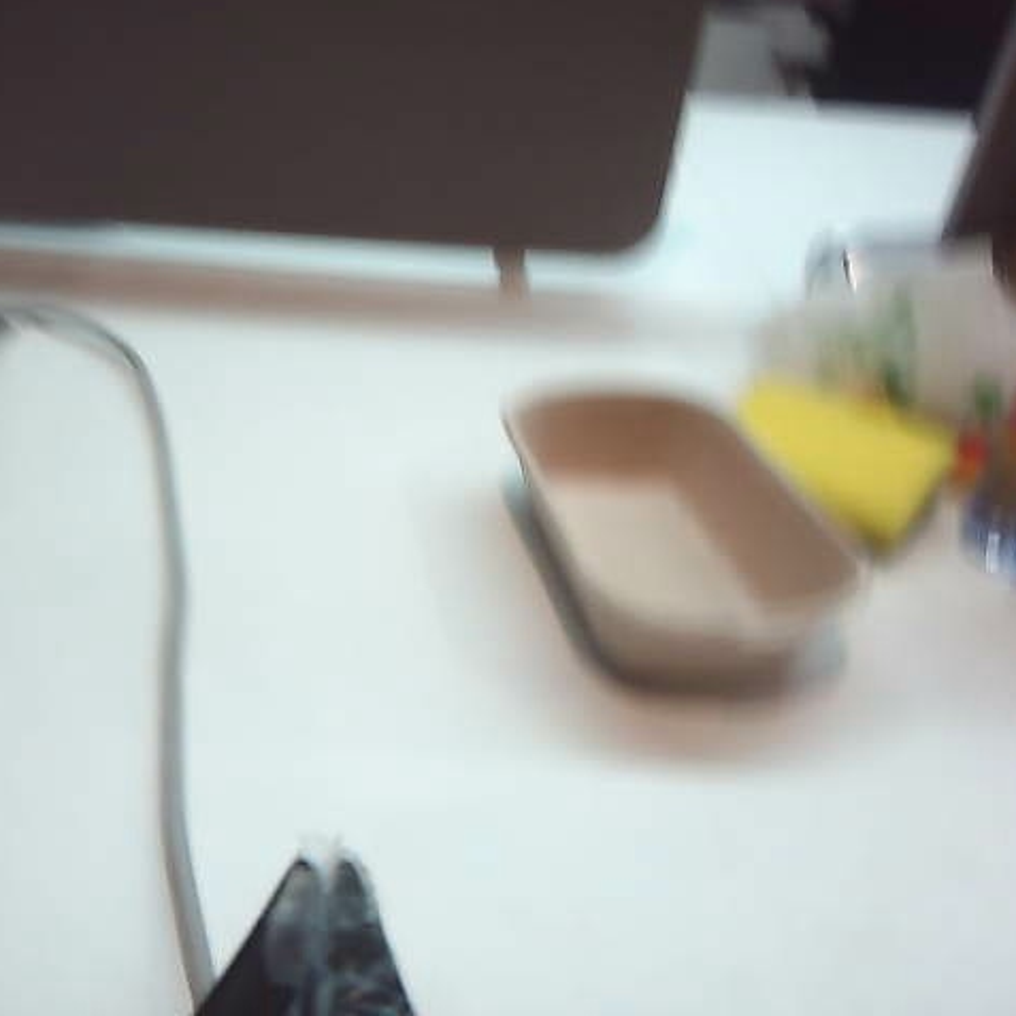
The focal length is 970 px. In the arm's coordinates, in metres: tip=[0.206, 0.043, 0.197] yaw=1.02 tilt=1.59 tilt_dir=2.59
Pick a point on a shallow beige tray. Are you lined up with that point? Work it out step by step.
Shallow beige tray: at (686, 535)
Where the gripper would land if lowered vertically: below the picture
Gap right in the picture ≈ 0.131 m
Gap up in the picture ≈ 0.327 m
Picture right, in the arm's axes = (cos(yaw), sin(yaw)) = (cos(1.02), sin(1.02)) = (0.523, 0.852)
Picture up, in the arm's axes = (-sin(yaw), cos(yaw)) = (-0.852, 0.523)
Move = gap right × picture right + gap up × picture up = 0.131 × (0.523, 0.852) + 0.327 × (-0.852, 0.523) = (-0.210, 0.283) m
New position = tip + move = (0.206, 0.043) + (-0.210, 0.283) = (-0.004, 0.326) m
Distance to move = √((-0.210)² + 0.283²) = 0.352 m
Lined up (within 0.02 m)? 0.352 ≥ 0.02, so no
